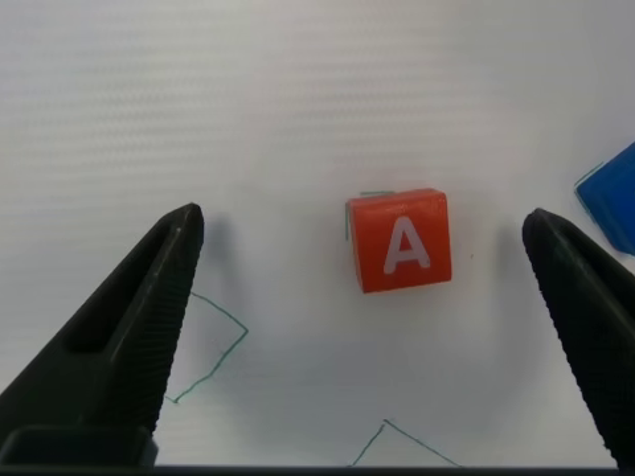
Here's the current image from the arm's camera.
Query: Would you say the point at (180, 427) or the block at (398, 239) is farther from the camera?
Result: The point at (180, 427), I'd say.
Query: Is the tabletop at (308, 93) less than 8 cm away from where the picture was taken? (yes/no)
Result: no
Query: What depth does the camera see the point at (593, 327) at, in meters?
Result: Roughly 0.088 m from the viewpoint.
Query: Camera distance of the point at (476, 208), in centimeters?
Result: Close to 14.9 cm.
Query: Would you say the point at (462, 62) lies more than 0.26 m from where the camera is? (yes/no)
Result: no
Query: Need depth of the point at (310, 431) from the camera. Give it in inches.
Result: About 6.5 in from the camera.
